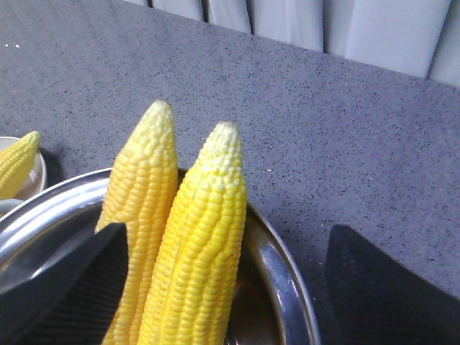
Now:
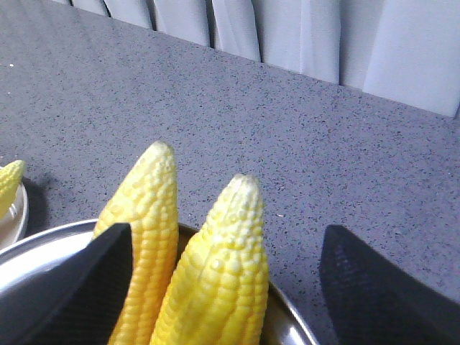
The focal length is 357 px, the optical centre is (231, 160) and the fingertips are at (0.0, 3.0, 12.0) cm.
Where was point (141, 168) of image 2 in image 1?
[147, 120]
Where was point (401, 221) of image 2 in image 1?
[373, 169]
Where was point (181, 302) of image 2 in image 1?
[180, 216]
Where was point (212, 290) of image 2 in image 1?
[203, 204]
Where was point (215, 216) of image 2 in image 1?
[205, 153]
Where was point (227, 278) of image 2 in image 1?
[213, 196]
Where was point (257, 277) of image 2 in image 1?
[237, 195]
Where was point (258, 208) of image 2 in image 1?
[237, 145]
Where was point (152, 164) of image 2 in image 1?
[155, 117]
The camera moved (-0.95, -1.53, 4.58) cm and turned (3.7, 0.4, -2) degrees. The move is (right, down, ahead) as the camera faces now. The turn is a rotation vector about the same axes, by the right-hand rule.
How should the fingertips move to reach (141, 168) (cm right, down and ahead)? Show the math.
Match in image 1: (147, 120)
Lens distortion: small
Corrected for the turn = (147, 120) rotated by (-3.7, -0.4, 2) degrees = (146, 140)
Disparity in y = 140 - 168 = -28 px
Pixels from centre = 140 - 160 = -20 px
Depth = (focal length * move down - pixels from centre * move ahead) / disparity = (357 * (-1.53) - (-20) * 4.58) / (-28) = (-546.21 - (-91.6)) / (-28) = -454.61 / (-28) = 16.2 cm
Right of the camera = (x - centre x) * depth / focal length = (141 - 231) * 16.2 / 357 = -4.1 cm
Down from the camera = (y - centre y) * depth / focal length = (168 - 160) * 16.2 / 357 = 0.4 cm
Offset = (right, down, depth) - fingertips = (-4.1, 0.4, 16.2) - (0.0, 3.0, 12.0) = (-4.1, -2.6, 4.2) cm
Would closing now pinch that exact spot? no
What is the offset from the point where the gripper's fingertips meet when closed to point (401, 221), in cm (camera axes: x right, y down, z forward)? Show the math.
Match in image 1: (373, 169)
Lens distortion: small
Corrected for the turn = (373, 169) rotated by (-3.7, -0.4, 2) degrees = (370, 197)
Disparity in x = 370 - 401 = -31 px
Pixels from centre = 370 - 231 = 139 px
Depth = (focal length * move right - pixels from centre * move ahead) / disparity = (357 * (-0.95) - 139 * 4.58) / (-31) = (-339.15 - 636.62) / (-31) = -975.77 / (-31) = 31.5 cm
Right of the camera ~ 14.8 cm
Down from the camera ~ 5.2 cm
Offset = (right, down, depth) - fingertips = (14.8, 5.2, 31.5) - (0.0, 3.0, 12.0) = (14.8, 2.2, 19.5) cm
Would closing now pinch that exact spot? no
